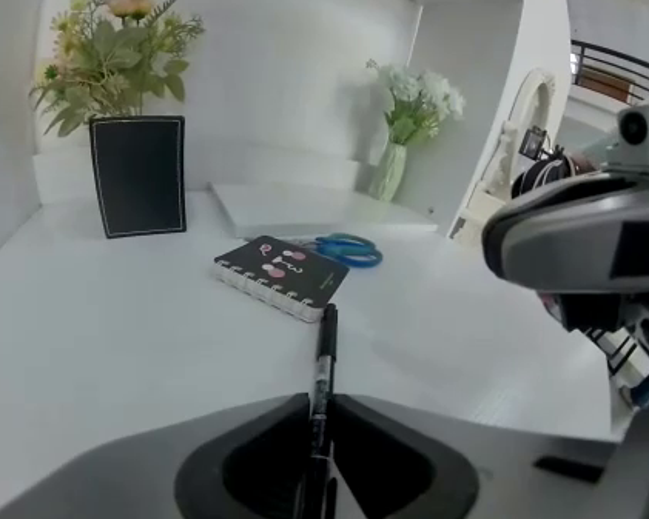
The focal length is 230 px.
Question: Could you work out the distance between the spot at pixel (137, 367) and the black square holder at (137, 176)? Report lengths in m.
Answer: 0.177 m

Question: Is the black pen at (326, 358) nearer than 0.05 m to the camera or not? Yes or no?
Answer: No

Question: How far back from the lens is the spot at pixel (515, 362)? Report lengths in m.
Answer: 0.163 m

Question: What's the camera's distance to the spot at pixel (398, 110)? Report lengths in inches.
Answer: 15.3 in

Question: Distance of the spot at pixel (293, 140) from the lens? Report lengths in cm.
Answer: 43.3 cm

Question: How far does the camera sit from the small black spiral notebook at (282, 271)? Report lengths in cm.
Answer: 19.1 cm

